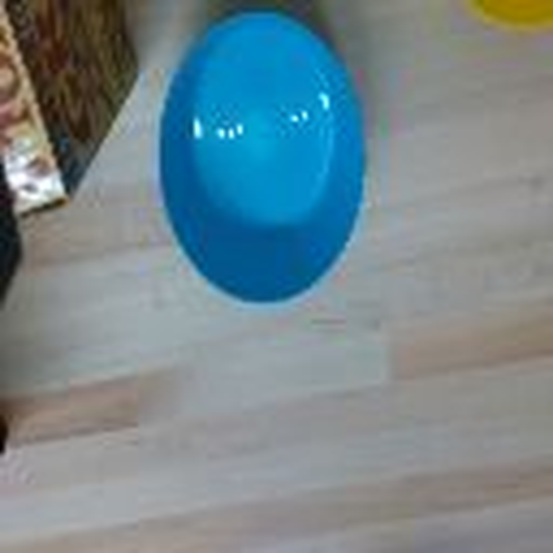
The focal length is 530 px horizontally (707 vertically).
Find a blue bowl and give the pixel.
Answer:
(265, 153)

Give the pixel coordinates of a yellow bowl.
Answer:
[520,10]

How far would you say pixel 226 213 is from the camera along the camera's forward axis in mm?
366
